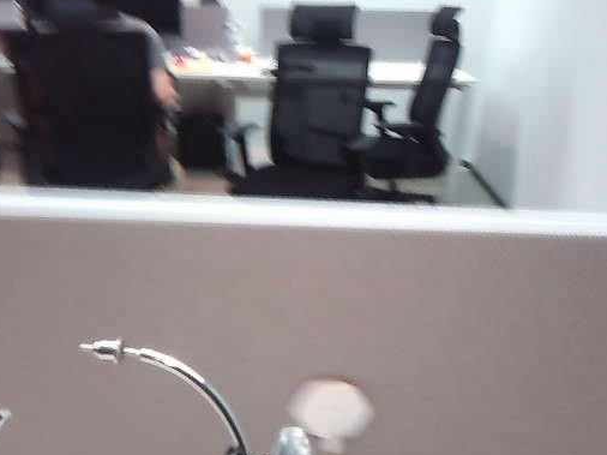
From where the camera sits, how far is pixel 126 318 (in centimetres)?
22.6

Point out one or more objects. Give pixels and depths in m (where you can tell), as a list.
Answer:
- hook (332, 408): 0.241 m
- brown divider panel (499, 347): 0.226 m
- earring (204, 395)
- seated person (138, 31)

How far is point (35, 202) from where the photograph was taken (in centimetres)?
22.5

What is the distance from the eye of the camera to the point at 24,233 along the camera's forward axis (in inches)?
8.56

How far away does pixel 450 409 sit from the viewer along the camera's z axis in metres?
0.240

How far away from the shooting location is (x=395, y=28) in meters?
3.006

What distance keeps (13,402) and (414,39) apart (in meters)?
3.092

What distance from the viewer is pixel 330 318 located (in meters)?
0.227

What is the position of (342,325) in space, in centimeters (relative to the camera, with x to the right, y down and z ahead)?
(1.6, 4.1, 22.8)

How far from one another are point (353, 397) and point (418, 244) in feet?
0.249

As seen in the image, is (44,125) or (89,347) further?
(44,125)

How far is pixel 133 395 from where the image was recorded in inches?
9.39

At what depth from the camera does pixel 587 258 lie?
210 millimetres

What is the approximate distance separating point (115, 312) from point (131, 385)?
0.036m

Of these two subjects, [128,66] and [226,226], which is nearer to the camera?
[226,226]

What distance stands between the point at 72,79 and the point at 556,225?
1.446 metres

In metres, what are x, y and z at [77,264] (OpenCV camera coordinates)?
(-0.090, 0.015, 0.220)

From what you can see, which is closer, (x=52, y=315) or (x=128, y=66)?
(x=52, y=315)
